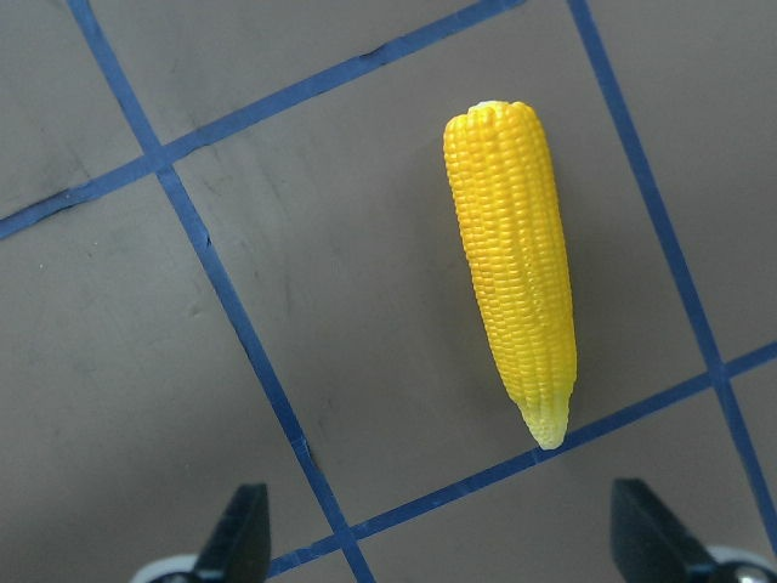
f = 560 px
Question: Starting from the current fingertip position, how should the arm move in the gripper frame to reach the corn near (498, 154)?
A: 1.5 inches right / 4.4 inches up / 4.5 inches forward
B: 1.5 inches left / 4.4 inches down / 4.5 inches forward
C: 1.5 inches right / 4.4 inches down / 4.5 inches forward
D: 1.5 inches left / 4.4 inches up / 4.5 inches forward
Answer: A: 1.5 inches right / 4.4 inches up / 4.5 inches forward

